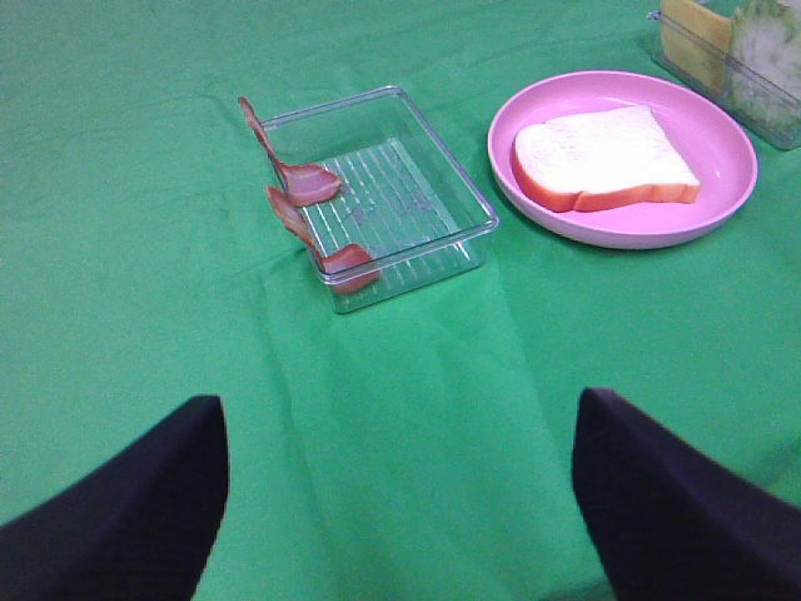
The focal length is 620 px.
Input: how much do we shift the wrist sideways to center the fingers on the bacon seen at column 309, row 184
I need it in millimeters. Use signs: + is right.
Output: -70
Input: How far back from the lens is the bacon seen at column 309, row 184, in millimeters?
Output: 533
Input: For alignment with the white bread slice seen at column 607, row 159, would you move the gripper left or right?
Output: right
